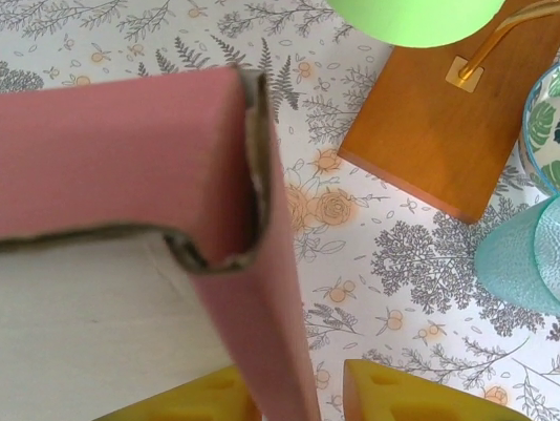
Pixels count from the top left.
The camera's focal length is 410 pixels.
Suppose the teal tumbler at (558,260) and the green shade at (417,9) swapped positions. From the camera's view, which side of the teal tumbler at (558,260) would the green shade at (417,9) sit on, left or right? right
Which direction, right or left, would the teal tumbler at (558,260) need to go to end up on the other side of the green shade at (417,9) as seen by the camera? left
